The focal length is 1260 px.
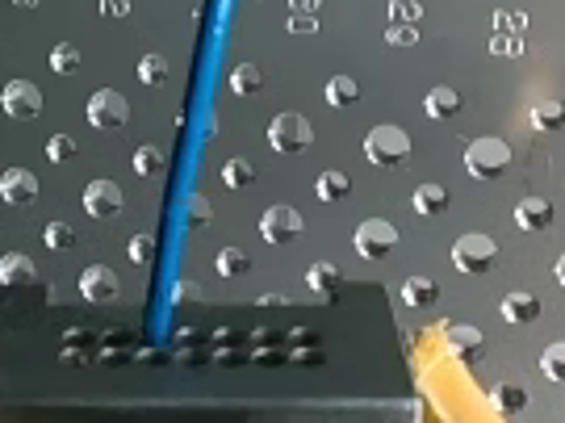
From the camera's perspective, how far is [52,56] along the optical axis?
10.48 inches

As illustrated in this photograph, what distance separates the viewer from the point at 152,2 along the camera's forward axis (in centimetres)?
25.9

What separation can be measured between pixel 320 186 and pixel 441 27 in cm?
4.1

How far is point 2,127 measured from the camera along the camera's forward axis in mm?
273

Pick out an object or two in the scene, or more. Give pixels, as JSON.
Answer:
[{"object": "small grey block", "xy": [194, 362]}, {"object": "blue cable", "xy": [207, 39]}]

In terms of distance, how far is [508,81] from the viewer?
25.0 centimetres

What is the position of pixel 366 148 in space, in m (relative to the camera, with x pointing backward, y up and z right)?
(-0.259, 0.013, 0.017)

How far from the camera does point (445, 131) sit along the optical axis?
0.255 meters

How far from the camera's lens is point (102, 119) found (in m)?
0.269

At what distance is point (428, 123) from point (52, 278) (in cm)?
9.1

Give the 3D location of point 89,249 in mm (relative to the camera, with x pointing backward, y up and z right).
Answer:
(-277, -8, -43)

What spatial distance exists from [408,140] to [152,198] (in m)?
0.056

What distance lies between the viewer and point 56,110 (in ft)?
0.886

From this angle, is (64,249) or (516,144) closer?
(516,144)

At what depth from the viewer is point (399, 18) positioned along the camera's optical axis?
25.1 centimetres

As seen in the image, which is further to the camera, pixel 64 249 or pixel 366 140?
pixel 64 249
